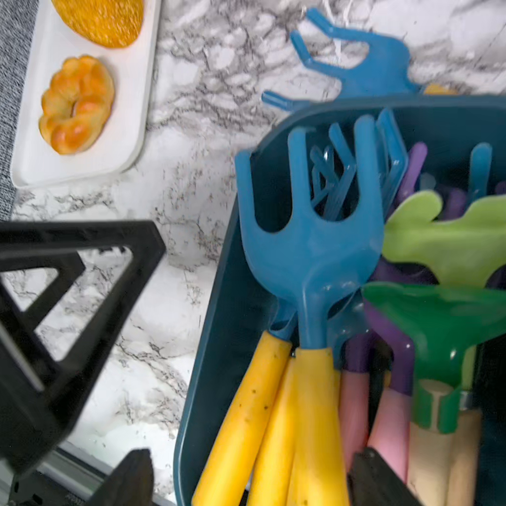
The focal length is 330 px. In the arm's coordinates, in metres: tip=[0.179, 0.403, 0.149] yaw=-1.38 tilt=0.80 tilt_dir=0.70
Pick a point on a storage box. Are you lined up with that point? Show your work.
Storage box: at (204, 384)
Where the gripper would land if lowered vertically: (315, 428)
Offset right in the picture ≈ -0.068 m
Offset up in the picture ≈ 0.016 m
Picture right, in the arm's axes = (cos(yaw), sin(yaw)) = (cos(-1.38), sin(-1.38)) = (0.190, -0.982)
Picture up, in the arm's axes = (-sin(yaw), cos(yaw)) = (0.982, 0.190)
Move = offset right × picture right + offset up × picture up = -0.068 × (0.190, -0.982) + 0.016 × (0.982, 0.190) = (0.003, 0.070) m
Goal = tip + move = (0.179, 0.403) + (0.003, 0.070) = (0.182, 0.473) m
Length of the move = √(0.003² + 0.070²) = 0.070 m
Lined up (within 0.02 m)? 0.070 ≥ 0.02, so no
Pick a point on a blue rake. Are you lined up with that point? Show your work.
Blue rake: at (312, 284)
Where the gripper would land if lowered vertically: (315, 428)
Offset right in the picture ≈ 0.004 m
Offset up in the picture ≈ 0.062 m
Picture right, in the arm's axes = (cos(yaw), sin(yaw)) = (cos(-1.38), sin(-1.38)) = (0.190, -0.982)
Picture up, in the arm's axes = (-sin(yaw), cos(yaw)) = (0.982, 0.190)
Move = offset right × picture right + offset up × picture up = 0.004 × (0.190, -0.982) + 0.062 × (0.982, 0.190) = (0.062, 0.008) m
Goal = tip + move = (0.179, 0.403) + (0.062, 0.008) = (0.241, 0.411) m
Length of the move = √(0.062² + 0.008²) = 0.063 m
Lined up (within 0.02 m)? 0.063 ≥ 0.02, so no
